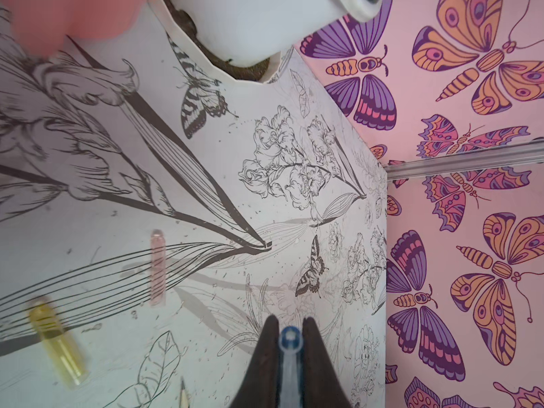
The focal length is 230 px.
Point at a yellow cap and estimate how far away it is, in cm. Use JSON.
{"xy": [56, 342], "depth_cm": 13.2}
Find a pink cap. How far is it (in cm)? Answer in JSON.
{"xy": [157, 272], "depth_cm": 17.7}
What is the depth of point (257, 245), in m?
0.261
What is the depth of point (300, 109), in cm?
35.0
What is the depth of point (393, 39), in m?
0.358
